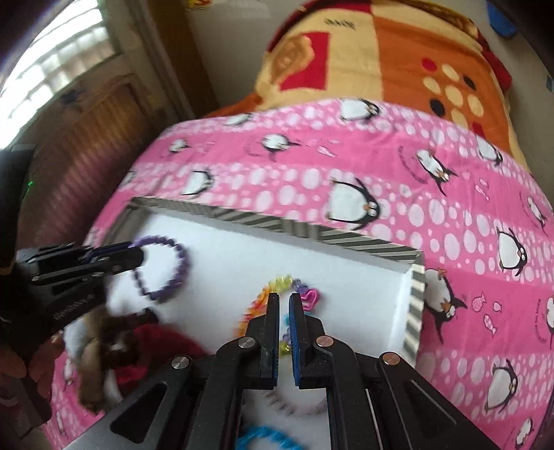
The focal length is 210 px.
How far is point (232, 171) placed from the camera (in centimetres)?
24.5

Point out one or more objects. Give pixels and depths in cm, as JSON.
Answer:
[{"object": "red bow", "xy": [152, 342], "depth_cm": 13.3}, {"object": "pink heart charm", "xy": [309, 296], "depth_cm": 15.5}]

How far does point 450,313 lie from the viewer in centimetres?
12.6

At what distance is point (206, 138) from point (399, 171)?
0.285 m

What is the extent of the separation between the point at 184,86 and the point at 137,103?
15.7 centimetres

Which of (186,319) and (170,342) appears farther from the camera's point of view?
(186,319)

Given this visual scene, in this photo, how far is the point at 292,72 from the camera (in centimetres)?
26.6

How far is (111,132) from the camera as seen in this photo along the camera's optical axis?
344 mm

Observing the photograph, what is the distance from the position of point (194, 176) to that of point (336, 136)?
7.48 inches

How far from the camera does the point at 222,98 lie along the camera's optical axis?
1.854 ft

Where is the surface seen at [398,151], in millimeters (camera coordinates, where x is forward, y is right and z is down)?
(192, 131, -103)

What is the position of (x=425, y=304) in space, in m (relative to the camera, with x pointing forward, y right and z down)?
(0.137, 0.118, 0.048)

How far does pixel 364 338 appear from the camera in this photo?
0.135m

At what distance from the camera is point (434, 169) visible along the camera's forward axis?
17.6cm

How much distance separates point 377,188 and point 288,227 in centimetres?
9.8

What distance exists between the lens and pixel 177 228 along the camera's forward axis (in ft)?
0.738

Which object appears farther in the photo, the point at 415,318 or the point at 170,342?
the point at 170,342

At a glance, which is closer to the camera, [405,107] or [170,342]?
[170,342]
